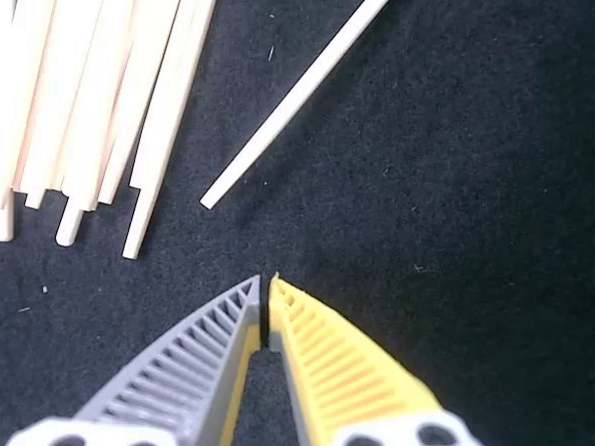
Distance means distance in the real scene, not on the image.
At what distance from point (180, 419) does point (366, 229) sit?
8.4 cm

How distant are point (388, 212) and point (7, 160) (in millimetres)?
138

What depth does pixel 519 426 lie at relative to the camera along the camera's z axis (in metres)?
0.13

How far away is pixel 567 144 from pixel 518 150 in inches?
0.53

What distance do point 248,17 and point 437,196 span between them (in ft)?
0.30

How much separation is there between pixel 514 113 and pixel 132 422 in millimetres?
131

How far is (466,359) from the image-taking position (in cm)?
13.4

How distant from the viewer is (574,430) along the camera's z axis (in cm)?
12.6

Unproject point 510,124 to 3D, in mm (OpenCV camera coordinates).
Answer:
(64, -30, 140)

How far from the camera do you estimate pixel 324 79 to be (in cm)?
15.3

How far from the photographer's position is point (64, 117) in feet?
0.54

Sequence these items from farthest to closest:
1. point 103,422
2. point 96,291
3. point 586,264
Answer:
point 96,291 → point 586,264 → point 103,422

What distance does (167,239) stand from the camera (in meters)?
0.16

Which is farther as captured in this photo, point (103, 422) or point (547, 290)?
point (547, 290)

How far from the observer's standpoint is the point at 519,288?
0.13 m

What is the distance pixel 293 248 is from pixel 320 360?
0.182 ft

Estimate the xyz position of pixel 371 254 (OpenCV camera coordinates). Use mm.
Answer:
(23, 10, 142)

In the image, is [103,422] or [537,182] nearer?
[103,422]

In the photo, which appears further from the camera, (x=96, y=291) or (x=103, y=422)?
(x=96, y=291)

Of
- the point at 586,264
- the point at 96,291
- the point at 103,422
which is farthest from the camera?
the point at 96,291

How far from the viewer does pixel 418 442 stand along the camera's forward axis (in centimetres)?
7.1

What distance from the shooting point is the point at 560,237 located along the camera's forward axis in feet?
0.44

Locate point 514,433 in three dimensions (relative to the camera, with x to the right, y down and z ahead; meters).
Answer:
(0.060, 0.058, 0.129)
